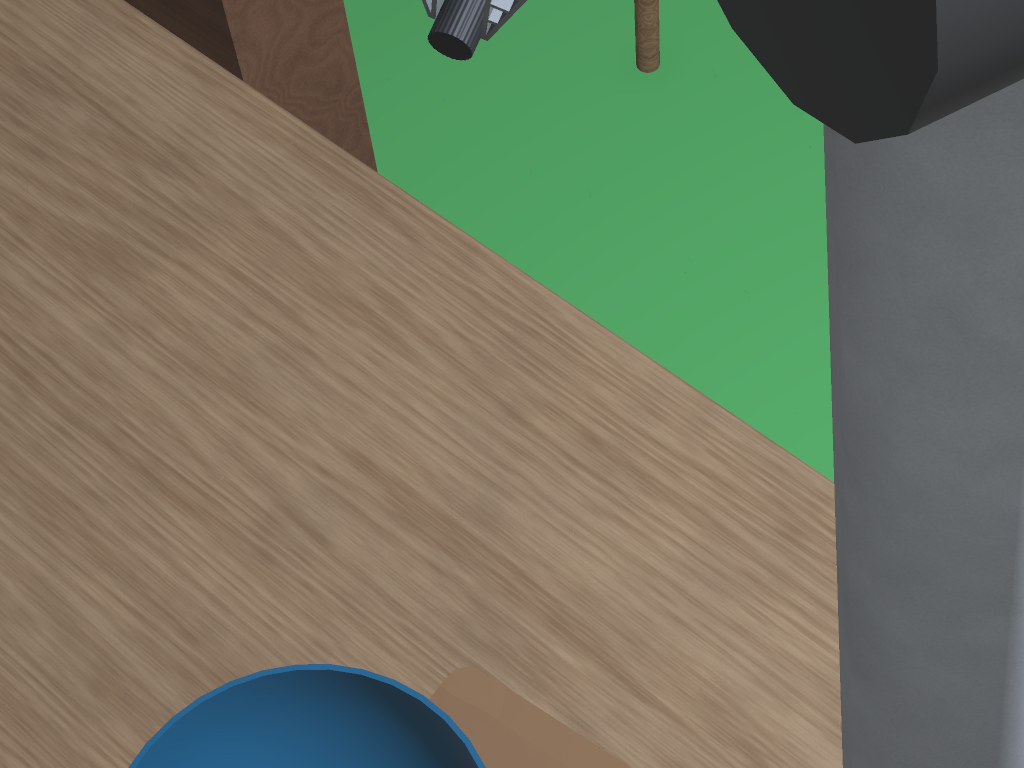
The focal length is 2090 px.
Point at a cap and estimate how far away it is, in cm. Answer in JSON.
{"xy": [457, 28], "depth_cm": 84.7}
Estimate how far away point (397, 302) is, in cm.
121.0
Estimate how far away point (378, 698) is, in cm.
101.1
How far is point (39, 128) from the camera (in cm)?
130.0
